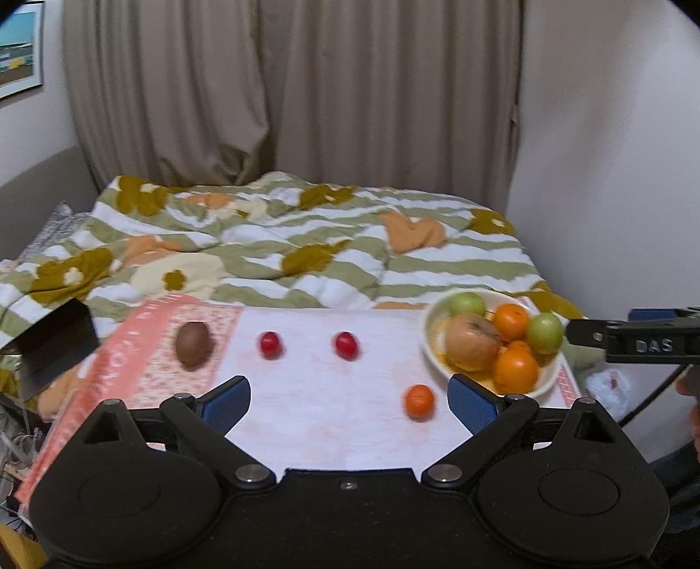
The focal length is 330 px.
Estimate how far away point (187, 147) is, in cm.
121.7
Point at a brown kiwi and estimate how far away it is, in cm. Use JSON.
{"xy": [193, 344], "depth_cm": 37.8}
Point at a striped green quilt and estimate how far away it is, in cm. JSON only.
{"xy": [306, 244], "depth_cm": 98.7}
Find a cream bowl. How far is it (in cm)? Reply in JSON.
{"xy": [431, 321], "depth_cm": 43.3}
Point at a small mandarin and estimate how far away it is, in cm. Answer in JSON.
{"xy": [419, 401], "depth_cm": 33.1}
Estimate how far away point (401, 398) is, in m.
0.363
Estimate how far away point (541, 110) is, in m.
0.941
